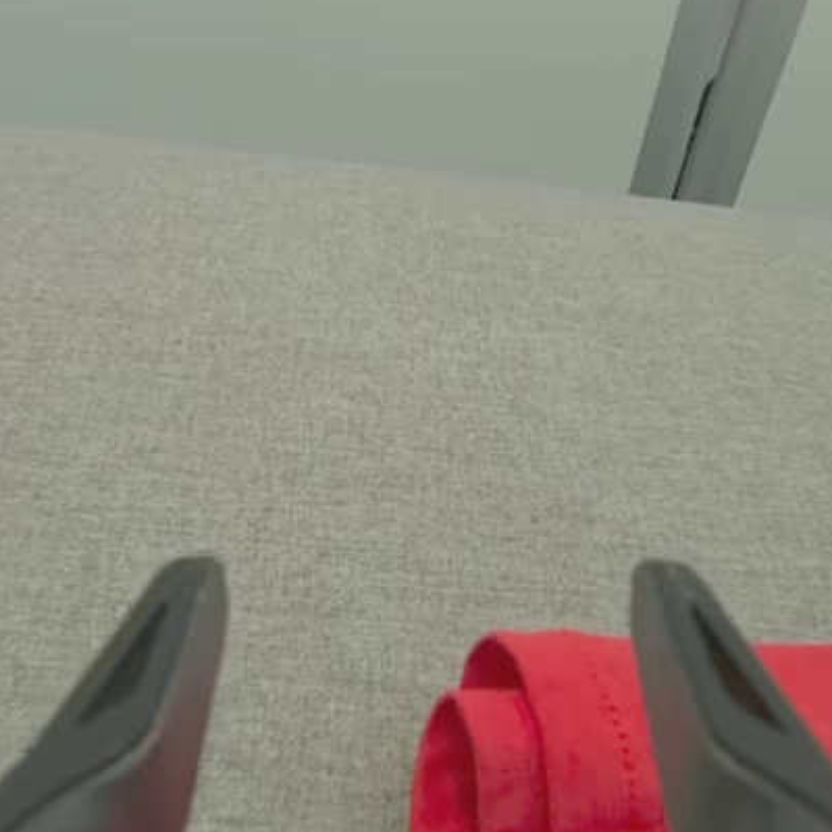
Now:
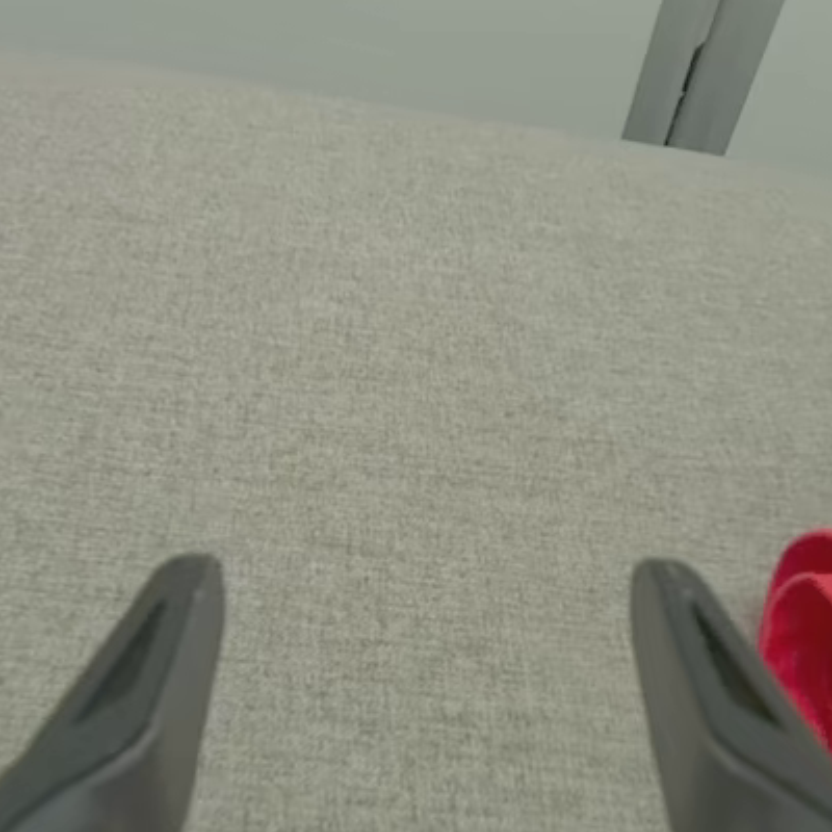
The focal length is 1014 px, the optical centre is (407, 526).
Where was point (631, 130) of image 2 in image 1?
[641, 173]
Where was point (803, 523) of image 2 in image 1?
out of view
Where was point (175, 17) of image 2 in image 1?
[178, 76]
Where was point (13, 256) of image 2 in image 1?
[10, 362]
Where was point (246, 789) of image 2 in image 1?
out of view
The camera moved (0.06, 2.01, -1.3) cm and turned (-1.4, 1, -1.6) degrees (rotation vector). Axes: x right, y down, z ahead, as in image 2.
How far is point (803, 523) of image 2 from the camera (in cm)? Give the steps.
Same point in image 1: out of view, so can't triangulate
Depth ≈ 22.6 cm
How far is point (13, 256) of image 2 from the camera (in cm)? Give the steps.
Same point in image 1: (10, 362)
Lens distortion: small
Corrected for the turn = (10, 362) rotated by (1.4, -1, 1.6) degrees = (-7, 324)
Disparity in y = 324 − 256 = 68 px
Pixels from centre = 324 − 526 = -202 px
Depth = (focal length × move down − pixels from centre × move ahead) / disparity = (1014 × 2.01 − (-202) × (-1.3)) / 68 = (2038.14 − 262.6) / 68 = 1775.54 / 68 = 26.1 cm
